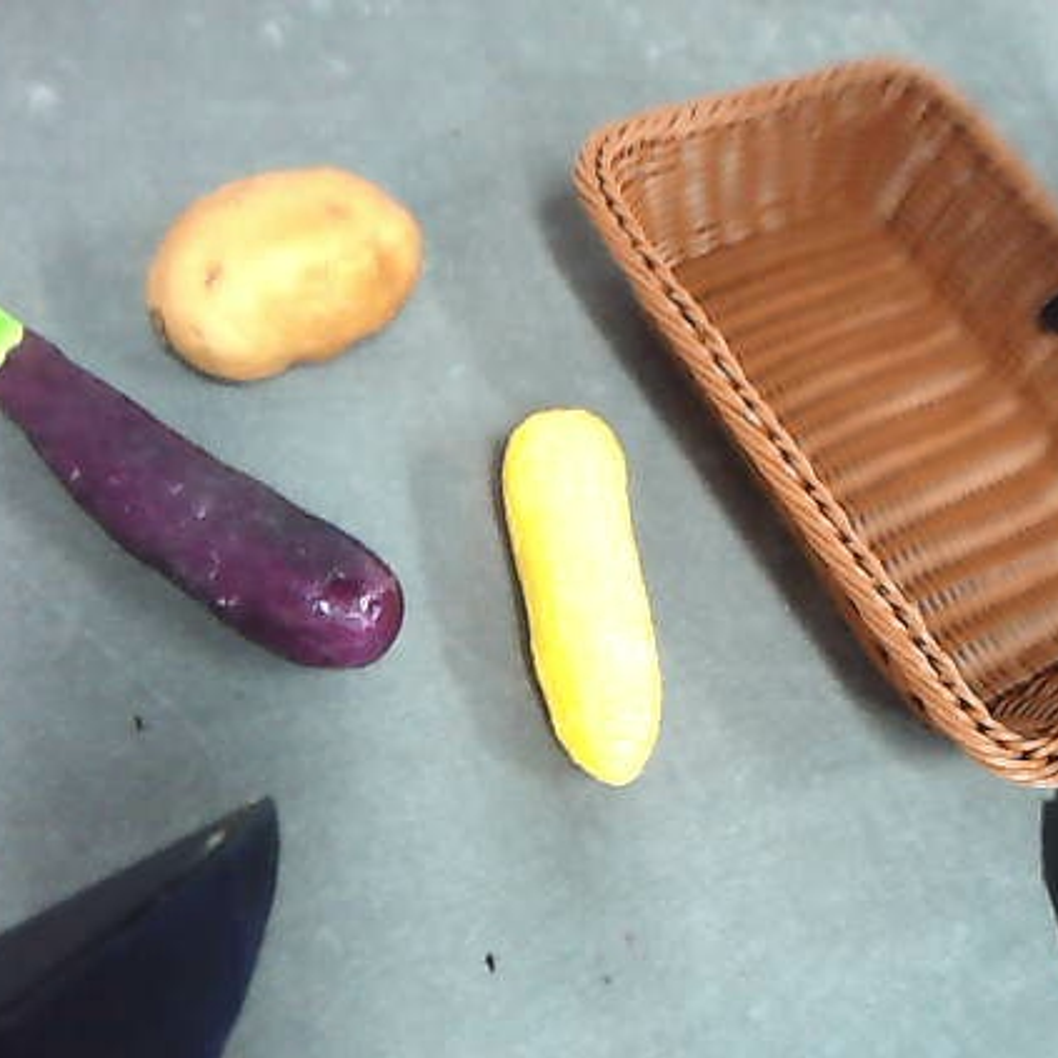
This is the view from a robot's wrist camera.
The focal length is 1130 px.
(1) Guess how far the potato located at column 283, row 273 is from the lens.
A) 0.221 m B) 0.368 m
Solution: B)
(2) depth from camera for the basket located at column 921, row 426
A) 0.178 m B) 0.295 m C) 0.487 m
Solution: C)
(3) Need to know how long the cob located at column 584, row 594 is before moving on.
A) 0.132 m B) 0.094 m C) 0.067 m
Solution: A)
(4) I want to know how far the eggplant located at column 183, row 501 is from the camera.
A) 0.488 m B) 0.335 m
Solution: B)
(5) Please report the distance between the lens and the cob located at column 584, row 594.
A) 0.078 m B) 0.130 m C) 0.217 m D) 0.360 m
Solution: D)
